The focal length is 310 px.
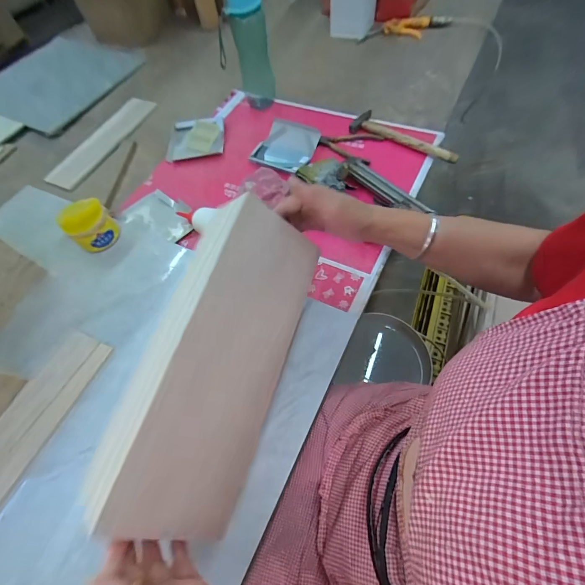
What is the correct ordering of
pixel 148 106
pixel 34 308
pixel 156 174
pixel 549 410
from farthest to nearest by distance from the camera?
pixel 148 106 > pixel 156 174 > pixel 34 308 > pixel 549 410

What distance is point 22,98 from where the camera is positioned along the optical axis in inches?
34.88

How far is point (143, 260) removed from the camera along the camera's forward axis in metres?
0.580

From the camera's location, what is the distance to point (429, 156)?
0.649m

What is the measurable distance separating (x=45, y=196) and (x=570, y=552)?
912 millimetres

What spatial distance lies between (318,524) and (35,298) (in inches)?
23.53

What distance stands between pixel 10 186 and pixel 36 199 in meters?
0.176

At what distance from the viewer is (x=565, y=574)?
0.466ft

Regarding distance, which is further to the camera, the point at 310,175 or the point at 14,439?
the point at 310,175

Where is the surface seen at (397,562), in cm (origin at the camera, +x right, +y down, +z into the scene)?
(10.5, 27.2, 31.4)

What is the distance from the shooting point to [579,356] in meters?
0.181

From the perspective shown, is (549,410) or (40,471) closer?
(549,410)

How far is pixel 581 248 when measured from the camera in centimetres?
27.1

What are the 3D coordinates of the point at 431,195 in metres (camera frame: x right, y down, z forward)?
(0.698, -0.487, 1.572)

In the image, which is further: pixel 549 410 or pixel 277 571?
pixel 277 571

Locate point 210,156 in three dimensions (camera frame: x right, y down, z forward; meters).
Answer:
(-0.188, -0.312, 0.721)

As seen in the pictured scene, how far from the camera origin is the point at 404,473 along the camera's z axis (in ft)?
0.991

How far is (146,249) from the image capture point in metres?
0.601

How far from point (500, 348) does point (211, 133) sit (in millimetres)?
747

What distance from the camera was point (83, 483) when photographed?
406 mm

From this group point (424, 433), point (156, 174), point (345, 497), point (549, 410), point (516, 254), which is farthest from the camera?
point (156, 174)

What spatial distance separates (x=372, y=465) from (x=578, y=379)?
0.952 ft

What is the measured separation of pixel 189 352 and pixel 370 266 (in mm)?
363
